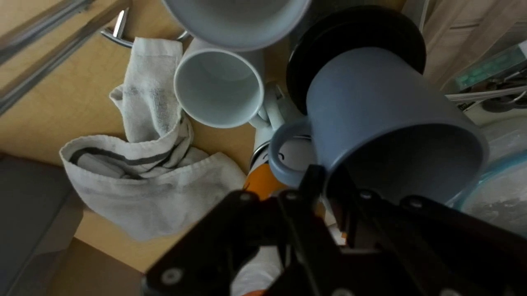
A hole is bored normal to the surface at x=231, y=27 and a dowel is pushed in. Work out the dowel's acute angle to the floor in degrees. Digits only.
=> 8
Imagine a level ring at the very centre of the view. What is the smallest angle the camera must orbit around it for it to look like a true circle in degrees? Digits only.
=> 42
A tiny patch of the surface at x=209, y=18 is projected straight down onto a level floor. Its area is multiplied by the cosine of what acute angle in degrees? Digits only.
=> 81
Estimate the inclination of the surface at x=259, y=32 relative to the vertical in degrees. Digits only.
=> 10
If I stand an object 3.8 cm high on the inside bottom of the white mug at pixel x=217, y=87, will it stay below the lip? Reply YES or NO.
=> YES
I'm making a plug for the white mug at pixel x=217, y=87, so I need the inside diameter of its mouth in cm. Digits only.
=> 7.2
